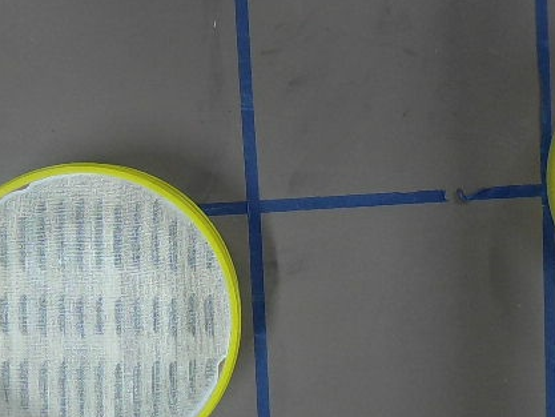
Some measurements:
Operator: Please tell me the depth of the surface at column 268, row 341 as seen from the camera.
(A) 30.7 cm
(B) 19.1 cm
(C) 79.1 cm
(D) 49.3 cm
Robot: D
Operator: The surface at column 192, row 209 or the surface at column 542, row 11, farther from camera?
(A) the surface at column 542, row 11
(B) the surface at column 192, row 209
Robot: A
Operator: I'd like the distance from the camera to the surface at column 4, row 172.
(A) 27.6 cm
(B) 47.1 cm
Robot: B
